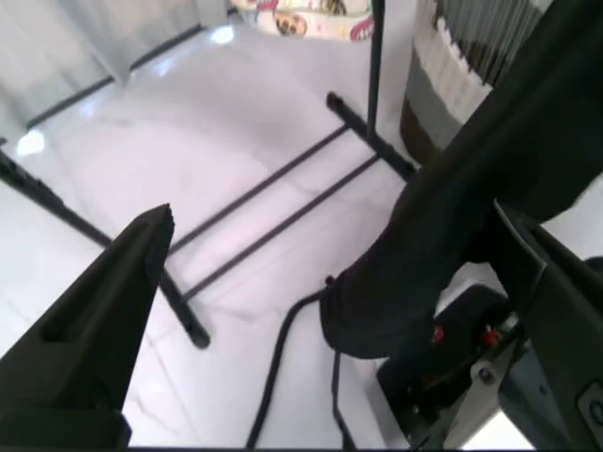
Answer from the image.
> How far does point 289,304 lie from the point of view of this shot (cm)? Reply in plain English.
Roughly 102.6 cm from the viewpoint.
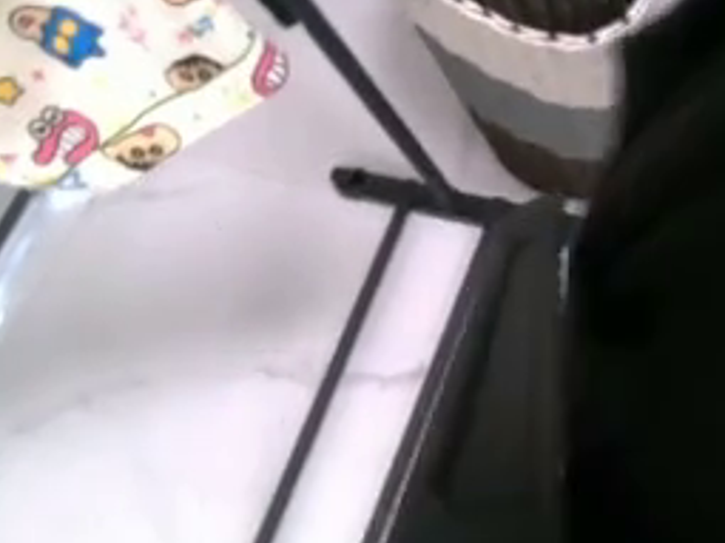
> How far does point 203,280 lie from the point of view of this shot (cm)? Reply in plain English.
Roughly 141.3 cm from the viewpoint.
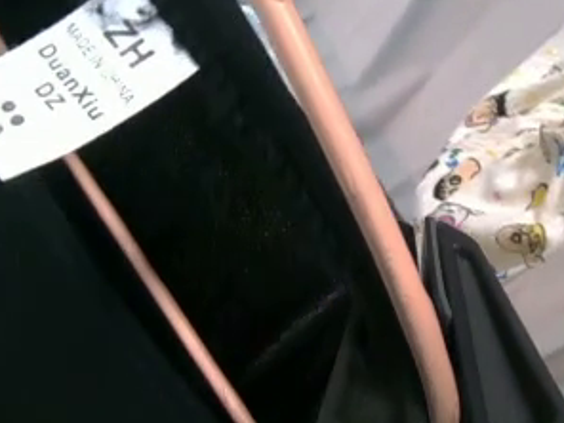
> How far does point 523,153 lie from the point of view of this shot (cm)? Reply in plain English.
Roughly 46.3 cm from the viewpoint.
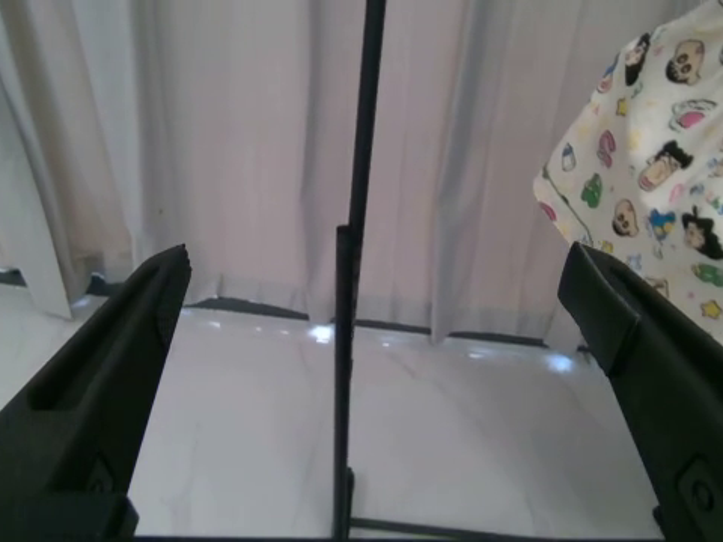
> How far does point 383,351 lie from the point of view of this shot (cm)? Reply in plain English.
Roughly 152.5 cm from the viewpoint.
